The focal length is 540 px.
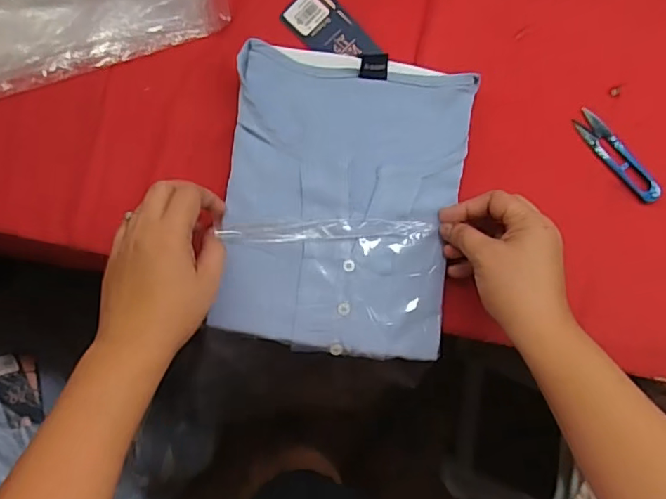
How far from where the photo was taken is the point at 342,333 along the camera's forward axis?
1.510 ft

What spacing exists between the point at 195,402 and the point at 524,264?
859 millimetres

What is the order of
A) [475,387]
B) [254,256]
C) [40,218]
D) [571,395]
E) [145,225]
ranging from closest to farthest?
[571,395] < [145,225] < [254,256] < [40,218] < [475,387]

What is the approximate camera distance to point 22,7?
544mm

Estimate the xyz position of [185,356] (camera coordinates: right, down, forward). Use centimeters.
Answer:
(-29.1, 21.2, 106.9)

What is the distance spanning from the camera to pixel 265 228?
18.37 inches

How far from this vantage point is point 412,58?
20.87 inches

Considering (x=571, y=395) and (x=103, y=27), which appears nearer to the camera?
(x=571, y=395)

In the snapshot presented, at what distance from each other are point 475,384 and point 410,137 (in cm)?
76.8

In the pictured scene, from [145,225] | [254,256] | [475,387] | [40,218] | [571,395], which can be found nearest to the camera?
[571,395]

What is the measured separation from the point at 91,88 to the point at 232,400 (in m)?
0.855

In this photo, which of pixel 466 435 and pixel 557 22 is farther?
pixel 466 435

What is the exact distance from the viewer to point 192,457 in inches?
42.81

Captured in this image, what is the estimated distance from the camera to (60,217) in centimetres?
51.4

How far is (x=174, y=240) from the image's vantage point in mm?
410

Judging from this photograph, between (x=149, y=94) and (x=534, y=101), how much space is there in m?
0.373

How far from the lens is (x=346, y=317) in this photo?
45.9cm

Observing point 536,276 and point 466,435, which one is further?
point 466,435

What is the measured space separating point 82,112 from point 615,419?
0.523 m

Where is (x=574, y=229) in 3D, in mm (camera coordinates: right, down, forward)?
(222, -18, 501)

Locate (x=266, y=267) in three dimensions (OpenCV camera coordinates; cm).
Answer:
(-5.7, 1.5, 46.2)

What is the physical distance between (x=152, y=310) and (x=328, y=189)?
0.178 metres

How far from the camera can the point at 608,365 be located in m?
0.370
